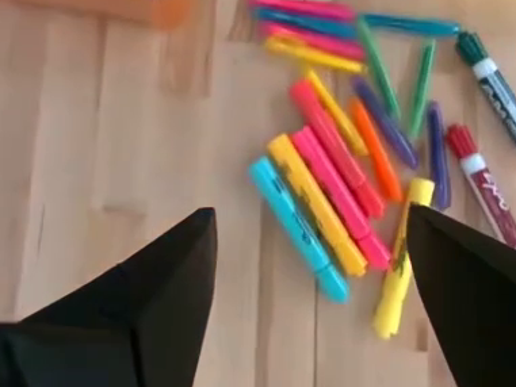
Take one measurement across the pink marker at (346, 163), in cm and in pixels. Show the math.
Real size ≈ 12.1 cm
Edges: (295, 82), (379, 217)
Size in the image = √((379 - 295)² + (217 - 82)²) = 159 px
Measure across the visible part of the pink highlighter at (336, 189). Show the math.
Real size ≈ 12.1 cm
Edges: (299, 131), (386, 269)
Size in the image = √((386 - 299)² + (269 - 131)²) = 163 px
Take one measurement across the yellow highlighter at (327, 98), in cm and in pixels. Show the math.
Real size ≈ 8.7 cm
Edges: (306, 66), (365, 155)
Size in the image = √((365 - 306)² + (155 - 66)²) = 107 px
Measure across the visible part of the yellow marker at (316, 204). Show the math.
Real size ≈ 12.0 cm
Edges: (275, 139), (361, 275)
Size in the image = √((361 - 275)² + (275 - 139)²) = 161 px
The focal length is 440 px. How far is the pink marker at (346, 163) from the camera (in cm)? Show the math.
Depth = focal length × real size / size in the image = 440 × 12.1 / 159 = 33.5 cm
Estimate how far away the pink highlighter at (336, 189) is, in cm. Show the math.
Depth = focal length × real size / size in the image = 440 × 12.1 / 163 = 32.7 cm
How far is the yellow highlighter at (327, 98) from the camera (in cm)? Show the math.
Depth = focal length × real size / size in the image = 440 × 8.7 / 107 = 35.8 cm
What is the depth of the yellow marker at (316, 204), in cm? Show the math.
Depth = focal length × real size / size in the image = 440 × 12.0 / 161 = 32.8 cm
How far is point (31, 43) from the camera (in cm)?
35.0
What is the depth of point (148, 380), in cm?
6.1
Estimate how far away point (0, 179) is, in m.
0.333
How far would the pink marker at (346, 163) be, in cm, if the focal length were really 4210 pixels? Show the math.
Depth = focal length × real size / size in the image = 4210 × 12.1 / 159 = 320.4 cm
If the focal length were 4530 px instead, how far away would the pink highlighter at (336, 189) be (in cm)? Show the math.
Depth = focal length × real size / size in the image = 4530 × 12.1 / 163 = 336.3 cm
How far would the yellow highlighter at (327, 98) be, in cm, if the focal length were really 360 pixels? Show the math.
Depth = focal length × real size / size in the image = 360 × 8.7 / 107 = 29.3 cm
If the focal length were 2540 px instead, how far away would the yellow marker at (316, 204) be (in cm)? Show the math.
Depth = focal length × real size / size in the image = 2540 × 12.0 / 161 = 189.3 cm
